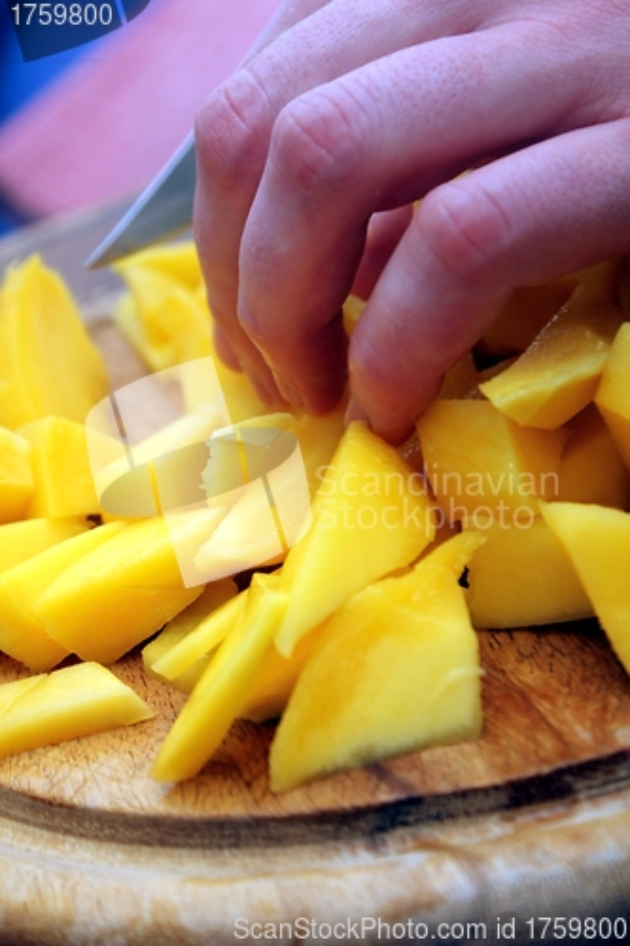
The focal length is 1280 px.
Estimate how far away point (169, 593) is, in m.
0.251
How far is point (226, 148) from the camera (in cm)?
25.0
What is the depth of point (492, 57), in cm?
22.7
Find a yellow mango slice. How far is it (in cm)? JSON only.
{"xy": [386, 676], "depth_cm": 21.3}
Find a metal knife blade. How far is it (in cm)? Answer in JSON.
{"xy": [154, 210], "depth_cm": 34.1}
